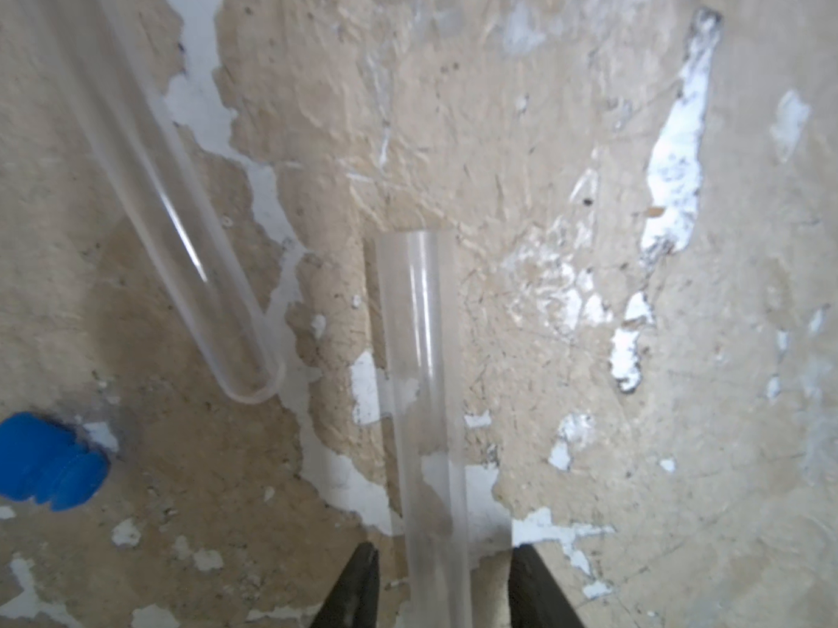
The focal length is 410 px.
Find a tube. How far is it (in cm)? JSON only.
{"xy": [103, 77], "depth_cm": 8.1}
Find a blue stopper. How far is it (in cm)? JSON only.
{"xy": [30, 460], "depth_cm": 8.9}
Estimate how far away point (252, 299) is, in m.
0.090
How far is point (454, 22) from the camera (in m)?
0.076
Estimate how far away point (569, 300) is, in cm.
8.8
